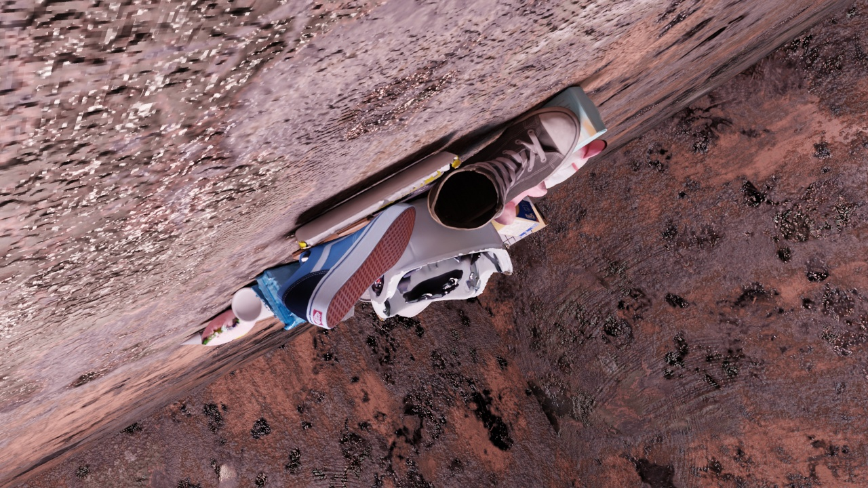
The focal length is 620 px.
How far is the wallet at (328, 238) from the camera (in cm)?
91.9
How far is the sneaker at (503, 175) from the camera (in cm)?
80.7
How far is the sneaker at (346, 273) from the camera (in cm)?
80.1
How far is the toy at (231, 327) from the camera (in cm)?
104.4
